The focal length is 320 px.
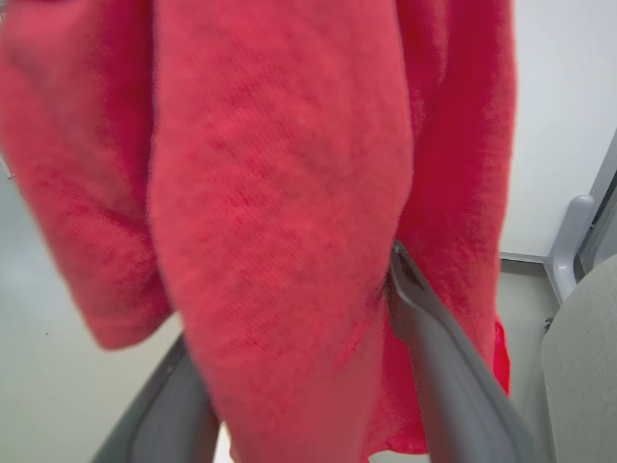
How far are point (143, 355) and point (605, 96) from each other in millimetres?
992

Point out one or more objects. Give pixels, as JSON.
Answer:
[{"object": "hanging red cloth", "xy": [276, 161]}]

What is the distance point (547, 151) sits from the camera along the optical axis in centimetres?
53.8

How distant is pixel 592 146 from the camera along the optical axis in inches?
19.98

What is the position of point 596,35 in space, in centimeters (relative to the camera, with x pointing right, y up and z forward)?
(43.1, 29.5, 42.2)

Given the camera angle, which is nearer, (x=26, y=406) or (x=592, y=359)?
(x=592, y=359)

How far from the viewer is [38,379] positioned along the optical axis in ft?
2.195

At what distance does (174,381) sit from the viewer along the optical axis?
64 millimetres

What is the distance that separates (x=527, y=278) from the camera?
72.1 cm

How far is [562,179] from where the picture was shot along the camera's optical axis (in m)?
0.558

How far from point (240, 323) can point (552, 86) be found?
2.104 feet

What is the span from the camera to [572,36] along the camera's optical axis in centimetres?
43.3

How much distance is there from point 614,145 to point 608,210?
0.458ft

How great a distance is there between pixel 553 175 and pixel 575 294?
0.895 ft

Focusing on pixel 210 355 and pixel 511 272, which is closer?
pixel 210 355

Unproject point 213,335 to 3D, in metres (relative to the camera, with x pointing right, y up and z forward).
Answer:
(-0.019, -0.020, 0.063)

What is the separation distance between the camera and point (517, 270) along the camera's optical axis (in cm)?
74.5
